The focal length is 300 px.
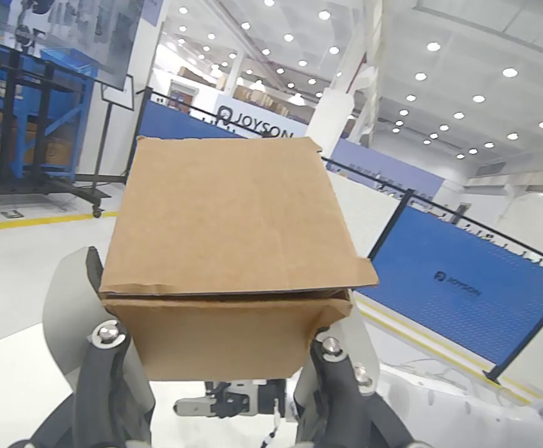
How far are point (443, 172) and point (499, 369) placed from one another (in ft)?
14.83

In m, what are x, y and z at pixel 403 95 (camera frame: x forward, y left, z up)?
(6.403, -2.470, 2.393)

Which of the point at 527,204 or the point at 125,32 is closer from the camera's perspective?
the point at 125,32

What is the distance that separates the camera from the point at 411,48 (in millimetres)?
5262

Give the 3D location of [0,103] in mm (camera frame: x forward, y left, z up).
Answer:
(2096, 2075, 968)

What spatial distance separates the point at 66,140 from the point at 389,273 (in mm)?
3257

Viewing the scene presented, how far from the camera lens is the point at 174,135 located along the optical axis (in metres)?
3.36

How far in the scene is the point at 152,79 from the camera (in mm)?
3466

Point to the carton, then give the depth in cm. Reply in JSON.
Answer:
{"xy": [226, 235], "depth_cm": 10.2}

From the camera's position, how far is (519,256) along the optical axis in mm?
2626

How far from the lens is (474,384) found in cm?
255.2

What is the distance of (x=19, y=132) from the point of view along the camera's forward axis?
2.12 meters

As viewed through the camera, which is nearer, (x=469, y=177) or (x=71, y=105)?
(x=71, y=105)

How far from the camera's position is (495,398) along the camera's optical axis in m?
2.48

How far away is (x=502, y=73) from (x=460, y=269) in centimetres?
382.7

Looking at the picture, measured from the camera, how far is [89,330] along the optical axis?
0.250 ft

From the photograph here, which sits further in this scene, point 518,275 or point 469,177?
point 469,177

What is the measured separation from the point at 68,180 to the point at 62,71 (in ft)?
2.58
